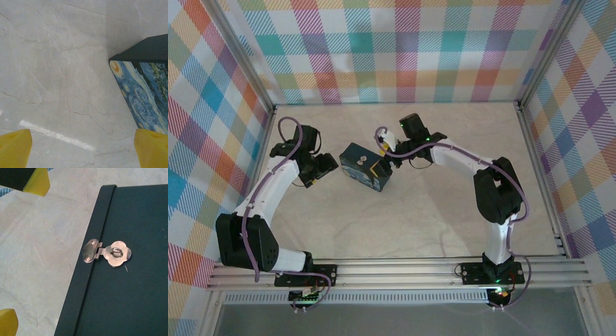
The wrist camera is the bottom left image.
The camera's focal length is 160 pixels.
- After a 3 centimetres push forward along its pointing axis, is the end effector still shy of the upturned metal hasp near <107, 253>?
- Yep
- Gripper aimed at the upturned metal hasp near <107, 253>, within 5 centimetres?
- Yep
